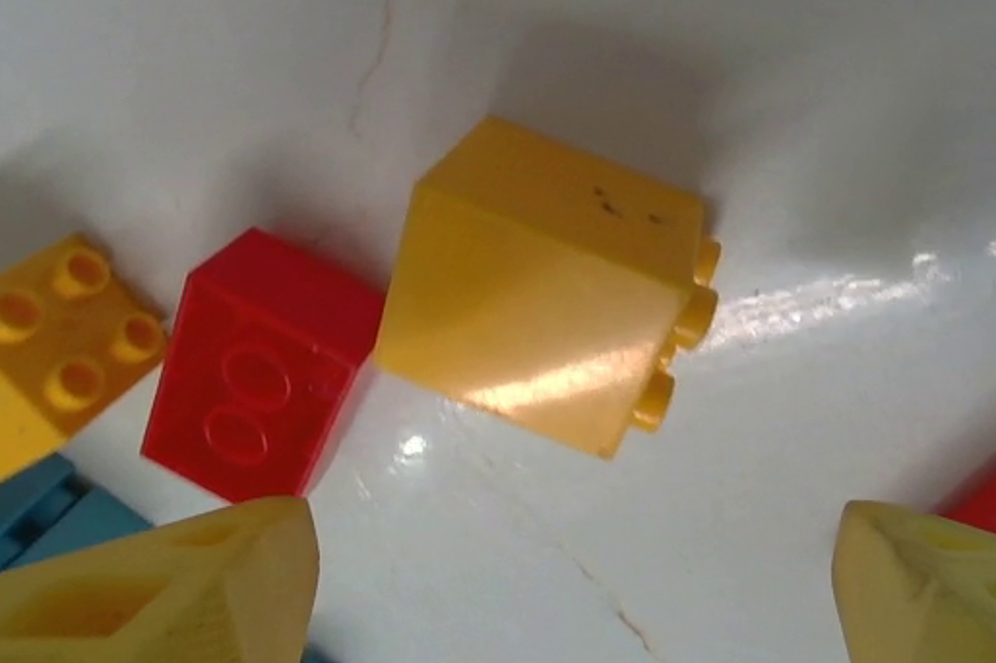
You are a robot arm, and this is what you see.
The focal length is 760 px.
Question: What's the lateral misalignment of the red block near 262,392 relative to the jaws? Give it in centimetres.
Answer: About 5.5cm left, I think.

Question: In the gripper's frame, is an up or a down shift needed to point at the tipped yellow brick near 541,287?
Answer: The gripper should go up.

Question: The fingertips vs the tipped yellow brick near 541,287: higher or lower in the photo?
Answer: The fingertips are lower in the photo.

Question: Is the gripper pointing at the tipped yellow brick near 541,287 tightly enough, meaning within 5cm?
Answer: yes

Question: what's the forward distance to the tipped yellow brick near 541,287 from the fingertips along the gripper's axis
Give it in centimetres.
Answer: I'd say 1.9cm.

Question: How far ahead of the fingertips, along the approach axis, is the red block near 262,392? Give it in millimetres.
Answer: I'd say 39mm.

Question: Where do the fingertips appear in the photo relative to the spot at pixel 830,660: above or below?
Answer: The fingertips appear above the spot at pixel 830,660 in the photo.

